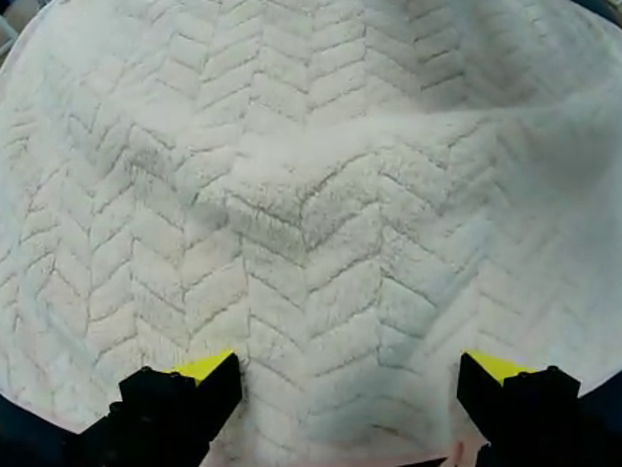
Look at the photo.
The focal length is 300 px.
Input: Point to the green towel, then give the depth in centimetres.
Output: This photo doesn't show any green towel.
Input: From the camera, how far is the towel near (319,188)?
Output: roughly 11.2 centimetres
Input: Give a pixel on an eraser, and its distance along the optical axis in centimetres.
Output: This image doesn't seem to have an eraser in it.
Input: I'd like the distance from the camera to the surface at (197,191).
Output: roughly 11.2 centimetres
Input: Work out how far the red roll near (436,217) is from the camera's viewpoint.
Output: I can't spot any red roll.
